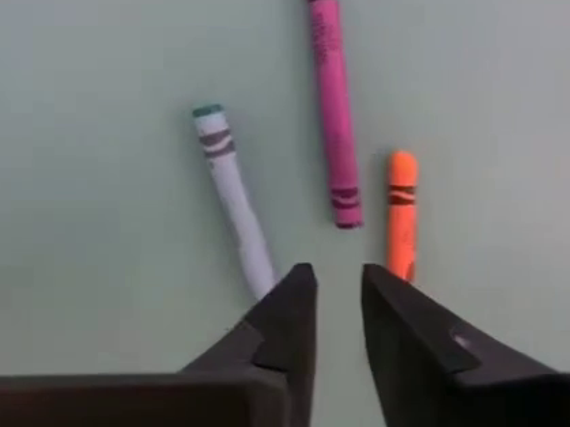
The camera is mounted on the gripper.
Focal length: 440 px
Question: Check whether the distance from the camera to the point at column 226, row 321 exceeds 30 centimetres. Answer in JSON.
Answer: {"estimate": false}

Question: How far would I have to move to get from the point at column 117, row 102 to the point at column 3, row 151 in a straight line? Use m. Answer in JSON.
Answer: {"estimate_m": 0.03}

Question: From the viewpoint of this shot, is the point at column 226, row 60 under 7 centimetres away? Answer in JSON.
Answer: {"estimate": false}

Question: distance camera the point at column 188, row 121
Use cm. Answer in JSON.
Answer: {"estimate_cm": 11}

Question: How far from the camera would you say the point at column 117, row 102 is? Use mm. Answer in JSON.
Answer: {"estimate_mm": 102}

